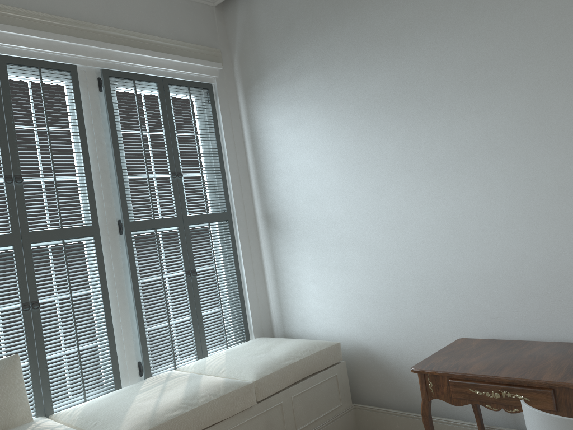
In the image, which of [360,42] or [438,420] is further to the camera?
[360,42]

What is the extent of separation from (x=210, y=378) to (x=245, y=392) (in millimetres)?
228

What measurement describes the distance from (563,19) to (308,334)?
2439 millimetres

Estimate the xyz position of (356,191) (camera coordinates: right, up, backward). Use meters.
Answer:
(0.45, 0.15, -3.17)

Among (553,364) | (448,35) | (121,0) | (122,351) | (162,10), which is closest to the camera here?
(553,364)

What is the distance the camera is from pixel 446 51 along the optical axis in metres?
2.70

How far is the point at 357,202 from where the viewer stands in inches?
125

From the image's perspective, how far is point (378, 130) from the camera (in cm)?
302

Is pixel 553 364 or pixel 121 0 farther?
pixel 121 0

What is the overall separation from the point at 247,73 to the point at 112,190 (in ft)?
4.58

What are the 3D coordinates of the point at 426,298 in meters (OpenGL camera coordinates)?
(0.82, -0.49, -2.90)

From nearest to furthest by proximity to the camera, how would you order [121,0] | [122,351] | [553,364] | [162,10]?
[553,364]
[122,351]
[121,0]
[162,10]

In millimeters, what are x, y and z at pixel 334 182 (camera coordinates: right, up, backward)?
(317, 217, -3290)

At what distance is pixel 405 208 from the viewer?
2.94 meters

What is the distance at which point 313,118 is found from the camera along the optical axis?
3.37 meters

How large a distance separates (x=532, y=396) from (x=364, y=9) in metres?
2.29

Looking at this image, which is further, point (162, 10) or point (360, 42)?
point (162, 10)

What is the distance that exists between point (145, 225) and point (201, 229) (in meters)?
0.43

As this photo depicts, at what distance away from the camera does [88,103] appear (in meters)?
3.04

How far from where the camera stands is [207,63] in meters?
3.68

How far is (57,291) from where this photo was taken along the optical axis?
271cm

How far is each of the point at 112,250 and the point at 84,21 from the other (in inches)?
54.9

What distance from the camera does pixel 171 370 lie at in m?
3.14
